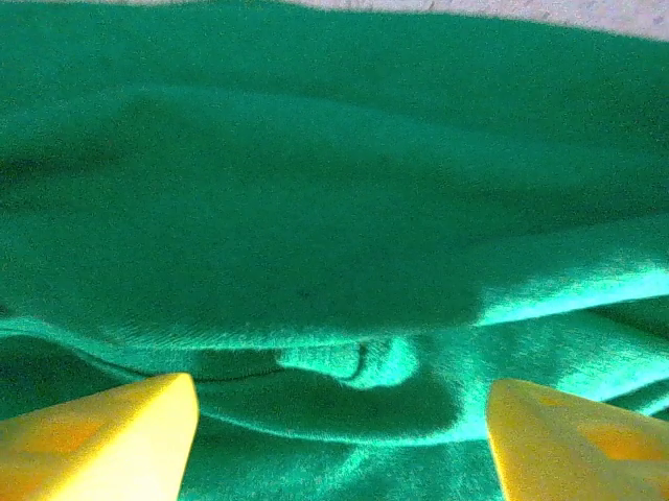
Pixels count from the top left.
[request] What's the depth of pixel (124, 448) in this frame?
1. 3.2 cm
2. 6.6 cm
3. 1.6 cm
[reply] 2
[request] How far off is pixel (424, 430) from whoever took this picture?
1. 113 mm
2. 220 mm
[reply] 1
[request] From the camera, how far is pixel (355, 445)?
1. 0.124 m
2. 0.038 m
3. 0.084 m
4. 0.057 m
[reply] 1
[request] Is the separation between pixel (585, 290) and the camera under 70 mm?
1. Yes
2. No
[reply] 2
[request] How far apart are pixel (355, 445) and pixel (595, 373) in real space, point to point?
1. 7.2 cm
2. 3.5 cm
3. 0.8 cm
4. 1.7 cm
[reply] 1
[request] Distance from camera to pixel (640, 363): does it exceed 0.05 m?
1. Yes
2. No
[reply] 1
